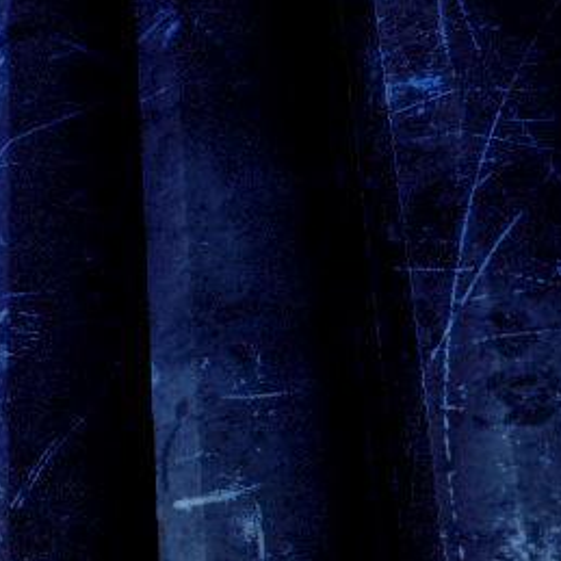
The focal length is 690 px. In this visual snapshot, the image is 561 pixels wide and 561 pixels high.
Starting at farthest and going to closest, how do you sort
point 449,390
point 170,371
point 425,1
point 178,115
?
point 178,115 → point 170,371 → point 425,1 → point 449,390

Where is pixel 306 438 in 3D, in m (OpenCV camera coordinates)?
(0.05, 0.24, 1.07)

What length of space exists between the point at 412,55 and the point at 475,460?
53cm

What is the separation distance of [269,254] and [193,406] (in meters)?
0.26

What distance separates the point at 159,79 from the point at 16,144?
1.47ft

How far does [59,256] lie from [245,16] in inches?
23.9

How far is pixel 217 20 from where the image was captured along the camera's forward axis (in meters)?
1.26

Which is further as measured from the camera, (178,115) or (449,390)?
(178,115)

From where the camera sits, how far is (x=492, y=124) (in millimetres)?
840

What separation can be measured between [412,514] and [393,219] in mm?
399

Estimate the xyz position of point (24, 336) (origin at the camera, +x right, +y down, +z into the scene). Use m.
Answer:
(-0.47, 0.11, 1.47)

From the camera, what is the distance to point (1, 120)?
63.2 inches

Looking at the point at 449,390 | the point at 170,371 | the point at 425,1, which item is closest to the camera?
the point at 449,390

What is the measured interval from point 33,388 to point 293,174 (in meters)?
0.66

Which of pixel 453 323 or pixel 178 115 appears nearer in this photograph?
pixel 453 323

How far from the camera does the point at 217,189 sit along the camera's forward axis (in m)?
1.18

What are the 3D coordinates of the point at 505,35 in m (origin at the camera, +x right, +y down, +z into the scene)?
(0.30, -0.32, 0.87)

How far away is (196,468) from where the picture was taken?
1074mm

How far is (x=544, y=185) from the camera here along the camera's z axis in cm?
82

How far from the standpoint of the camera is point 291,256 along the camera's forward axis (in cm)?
115

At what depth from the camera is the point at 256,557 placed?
103cm

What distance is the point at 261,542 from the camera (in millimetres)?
1039

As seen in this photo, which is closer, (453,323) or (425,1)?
(453,323)
